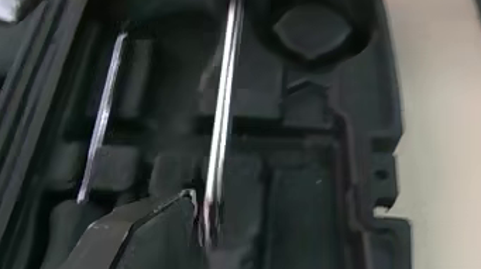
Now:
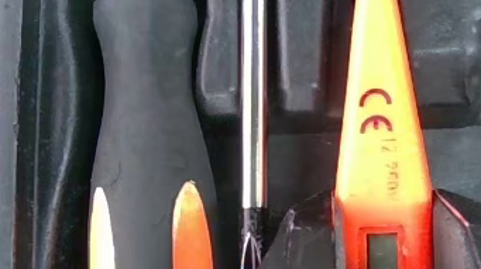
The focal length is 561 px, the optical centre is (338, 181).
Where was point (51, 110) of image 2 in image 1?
[12, 262]
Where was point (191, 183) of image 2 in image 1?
out of view
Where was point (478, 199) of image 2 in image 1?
out of view
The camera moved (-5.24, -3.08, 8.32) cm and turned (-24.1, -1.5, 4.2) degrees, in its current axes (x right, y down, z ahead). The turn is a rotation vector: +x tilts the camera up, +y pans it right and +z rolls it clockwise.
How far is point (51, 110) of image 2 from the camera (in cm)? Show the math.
Match in image 1: (12, 262)
Lens distortion: small
With the camera's turn undone = (12, 262) rotated by (24.1, 1.5, -4.2) degrees = (23, 46)
Parallax in y = 46 − 110 = -64 px
Pixels from centre = 46 − 181 = -135 px
Depth = (focal length × move down − pixels from centre × move ahead) / parallax = (561 × (-3.08) − (-135) × 8.32) / (-64) = (-1727.88 − (-1123.2)) / (-64) = -604.68 / (-64) = 9.4 cm
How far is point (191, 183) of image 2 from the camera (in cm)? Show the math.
Match in image 1: out of view, so can't triangulate
Depth ≈ 10.0 cm
